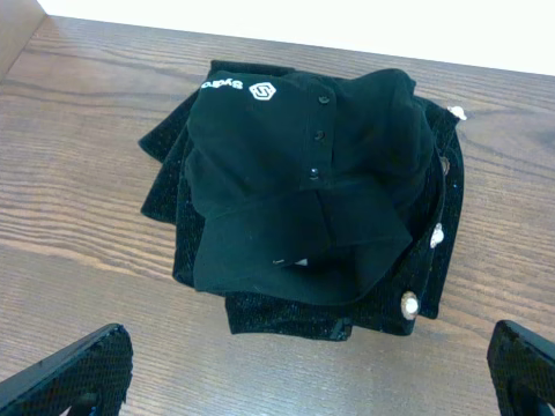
Query: how far left-right is the small white logo near [263, 95] relative to the hand
Result: left 37 millimeters
Query: Advance the TCP 200 millimeters along its approach direction: would it remain short of the small white logo near [263, 95]? Reply YES or NO.
Result: YES
Query: Is the black shirt near [300, 186] less than 400 millimeters from where the fingers end? Reply YES or NO.
Result: YES
Query: From the wrist camera's point of view, how high or low is the small white logo near [263, 95] relative to the gripper's aim?
Result: up 13 millimeters
